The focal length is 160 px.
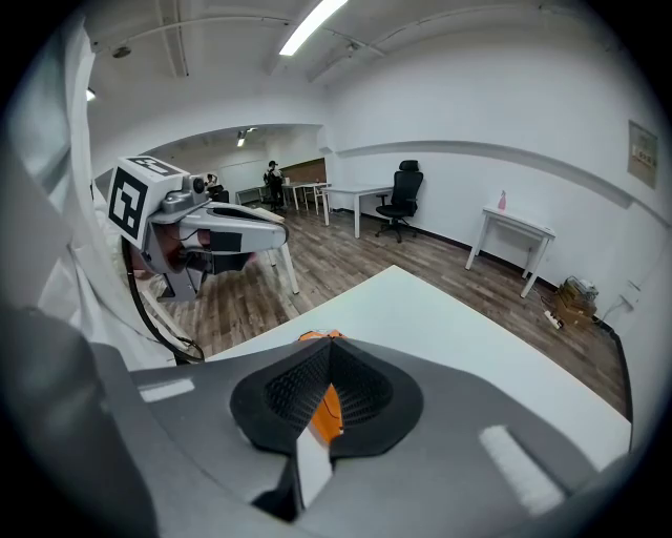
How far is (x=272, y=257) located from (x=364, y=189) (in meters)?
1.542

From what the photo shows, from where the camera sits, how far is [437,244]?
197.8 cm

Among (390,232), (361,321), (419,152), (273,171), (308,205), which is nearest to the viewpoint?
(361,321)

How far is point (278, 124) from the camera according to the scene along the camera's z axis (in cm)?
225.1

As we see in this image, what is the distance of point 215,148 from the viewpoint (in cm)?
386.3

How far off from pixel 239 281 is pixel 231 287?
0.433ft

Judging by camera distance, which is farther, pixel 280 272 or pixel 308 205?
pixel 308 205

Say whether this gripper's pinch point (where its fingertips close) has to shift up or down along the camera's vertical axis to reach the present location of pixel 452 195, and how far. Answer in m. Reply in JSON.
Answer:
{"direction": "up", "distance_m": 0.968}

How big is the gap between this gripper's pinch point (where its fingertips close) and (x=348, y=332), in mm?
241

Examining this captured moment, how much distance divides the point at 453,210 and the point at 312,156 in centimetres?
348.6

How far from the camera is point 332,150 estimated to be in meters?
2.827

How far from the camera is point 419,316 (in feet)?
1.109

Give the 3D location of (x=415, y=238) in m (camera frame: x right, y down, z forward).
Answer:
(1.145, -0.431, 2.180)

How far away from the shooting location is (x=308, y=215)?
140.82 inches

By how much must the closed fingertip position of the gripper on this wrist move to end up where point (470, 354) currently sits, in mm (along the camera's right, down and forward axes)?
(276, 125, 132)

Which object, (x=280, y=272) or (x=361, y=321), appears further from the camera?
(x=280, y=272)

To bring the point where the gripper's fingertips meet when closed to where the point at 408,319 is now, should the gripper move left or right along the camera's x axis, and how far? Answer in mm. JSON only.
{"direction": "right", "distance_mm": 171}

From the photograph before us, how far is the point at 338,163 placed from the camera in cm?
302.0

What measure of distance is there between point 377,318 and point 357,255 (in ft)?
5.326

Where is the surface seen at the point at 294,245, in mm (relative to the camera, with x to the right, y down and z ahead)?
(-682, -340, 2400)

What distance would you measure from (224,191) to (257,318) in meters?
2.734

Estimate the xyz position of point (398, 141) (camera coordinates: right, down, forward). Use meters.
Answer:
(0.859, -1.790, 1.810)

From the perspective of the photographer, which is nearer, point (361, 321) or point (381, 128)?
point (361, 321)

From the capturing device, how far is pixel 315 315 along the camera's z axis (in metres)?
0.372

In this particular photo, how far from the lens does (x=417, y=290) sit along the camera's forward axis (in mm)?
406

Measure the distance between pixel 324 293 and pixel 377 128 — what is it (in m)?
2.550

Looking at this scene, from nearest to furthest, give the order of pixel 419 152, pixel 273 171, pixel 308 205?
pixel 419 152 < pixel 273 171 < pixel 308 205
